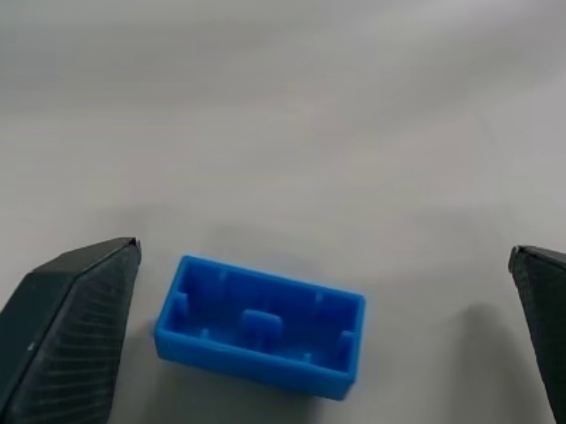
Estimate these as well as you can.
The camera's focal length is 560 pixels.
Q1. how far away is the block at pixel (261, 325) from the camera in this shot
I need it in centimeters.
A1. Around 8.1 centimeters.

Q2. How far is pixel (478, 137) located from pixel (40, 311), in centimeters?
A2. Around 10.2 centimeters.

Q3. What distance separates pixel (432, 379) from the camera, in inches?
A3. Around 3.8 inches.

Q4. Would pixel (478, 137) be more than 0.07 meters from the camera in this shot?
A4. Yes.

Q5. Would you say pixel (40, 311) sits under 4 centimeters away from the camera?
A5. No.

